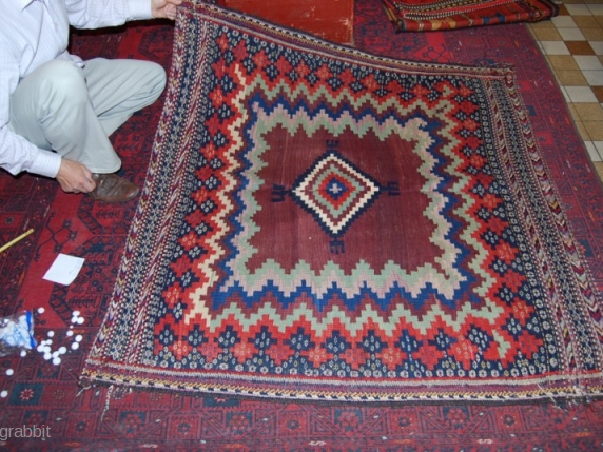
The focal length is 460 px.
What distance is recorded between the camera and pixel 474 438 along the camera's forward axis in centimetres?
142

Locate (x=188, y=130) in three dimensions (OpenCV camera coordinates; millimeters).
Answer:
(-469, -397, 1903)

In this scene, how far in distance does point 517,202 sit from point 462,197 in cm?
22

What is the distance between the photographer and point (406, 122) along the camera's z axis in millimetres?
2049

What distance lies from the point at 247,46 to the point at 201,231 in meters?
0.84

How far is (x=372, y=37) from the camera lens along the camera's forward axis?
260cm

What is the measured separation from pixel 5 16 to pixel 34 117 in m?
0.35

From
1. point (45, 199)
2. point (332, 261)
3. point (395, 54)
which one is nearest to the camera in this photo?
point (332, 261)

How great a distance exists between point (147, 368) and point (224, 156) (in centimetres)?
87

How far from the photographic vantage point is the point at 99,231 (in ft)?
6.06

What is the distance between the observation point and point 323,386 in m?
1.44

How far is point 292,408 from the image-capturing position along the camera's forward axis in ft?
4.85

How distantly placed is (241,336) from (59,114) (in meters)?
1.02

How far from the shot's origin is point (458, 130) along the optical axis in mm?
2045

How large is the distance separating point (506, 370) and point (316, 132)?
1158 millimetres

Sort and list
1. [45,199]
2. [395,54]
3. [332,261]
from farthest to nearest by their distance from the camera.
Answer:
[395,54]
[45,199]
[332,261]

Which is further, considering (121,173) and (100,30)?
(100,30)

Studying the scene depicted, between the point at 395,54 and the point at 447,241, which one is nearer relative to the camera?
the point at 447,241

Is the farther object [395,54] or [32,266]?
[395,54]

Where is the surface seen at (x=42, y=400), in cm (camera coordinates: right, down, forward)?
(-83, 56, 147)

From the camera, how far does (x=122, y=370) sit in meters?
1.45

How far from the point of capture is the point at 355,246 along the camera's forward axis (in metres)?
1.67

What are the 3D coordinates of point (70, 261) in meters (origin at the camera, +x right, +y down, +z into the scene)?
(-0.89, 0.14, 1.75)
